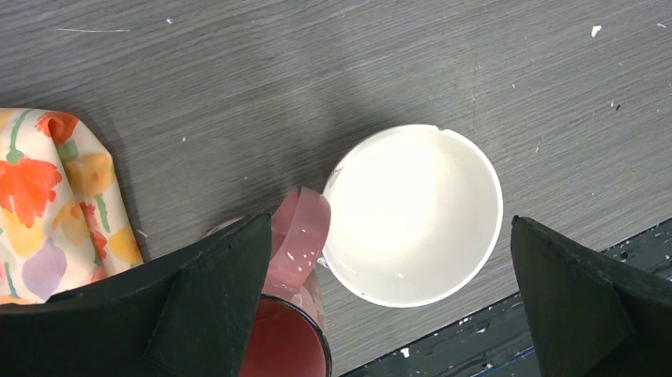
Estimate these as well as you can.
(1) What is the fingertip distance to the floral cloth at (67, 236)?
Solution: About 0.192 m
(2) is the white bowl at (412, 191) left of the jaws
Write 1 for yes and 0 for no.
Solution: 0
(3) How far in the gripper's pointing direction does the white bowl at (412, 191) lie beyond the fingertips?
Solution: About 0.099 m
